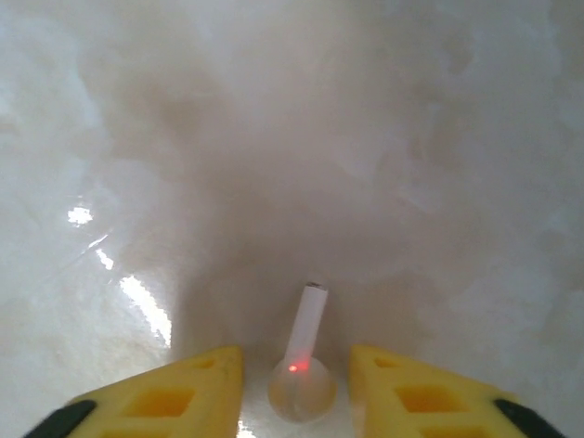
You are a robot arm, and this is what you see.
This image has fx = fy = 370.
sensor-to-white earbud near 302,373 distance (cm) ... 8.8
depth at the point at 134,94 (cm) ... 8.5
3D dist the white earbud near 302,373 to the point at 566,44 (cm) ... 10.1
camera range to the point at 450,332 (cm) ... 9.3
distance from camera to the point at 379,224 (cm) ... 8.9
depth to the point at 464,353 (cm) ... 9.4
